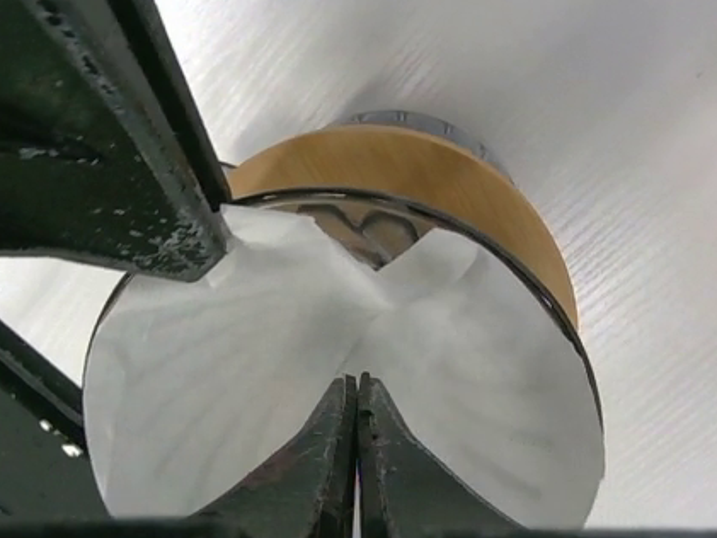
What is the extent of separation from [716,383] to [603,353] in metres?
0.05

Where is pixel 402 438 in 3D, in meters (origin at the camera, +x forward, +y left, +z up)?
(0.104, -0.007, -0.027)

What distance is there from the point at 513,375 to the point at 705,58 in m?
0.19

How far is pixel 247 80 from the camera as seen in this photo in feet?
0.92

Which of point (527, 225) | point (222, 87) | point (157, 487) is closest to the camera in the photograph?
point (157, 487)

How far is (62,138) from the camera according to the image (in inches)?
3.64

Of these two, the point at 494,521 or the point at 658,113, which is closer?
the point at 494,521

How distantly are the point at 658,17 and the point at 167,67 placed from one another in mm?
214

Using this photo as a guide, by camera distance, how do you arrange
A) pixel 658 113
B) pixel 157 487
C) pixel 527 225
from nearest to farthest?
pixel 157 487 < pixel 527 225 < pixel 658 113

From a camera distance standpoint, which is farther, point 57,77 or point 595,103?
point 595,103

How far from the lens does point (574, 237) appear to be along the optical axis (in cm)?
27.9

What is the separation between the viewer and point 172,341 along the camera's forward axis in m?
0.14

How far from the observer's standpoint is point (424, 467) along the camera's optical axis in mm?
92

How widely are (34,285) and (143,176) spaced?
0.832 feet

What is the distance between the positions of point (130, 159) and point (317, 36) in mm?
190

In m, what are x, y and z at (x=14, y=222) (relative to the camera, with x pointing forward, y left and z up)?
(0.104, 0.053, 0.007)

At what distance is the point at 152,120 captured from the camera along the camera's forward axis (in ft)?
0.31

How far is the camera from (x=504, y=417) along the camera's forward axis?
136 millimetres

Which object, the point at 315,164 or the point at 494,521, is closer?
the point at 494,521

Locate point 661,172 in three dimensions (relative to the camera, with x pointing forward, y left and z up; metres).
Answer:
(0.266, -0.122, 0.039)

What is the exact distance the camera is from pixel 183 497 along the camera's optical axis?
0.15 meters

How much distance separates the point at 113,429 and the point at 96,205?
5.7 centimetres

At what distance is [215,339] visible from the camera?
13.5 cm
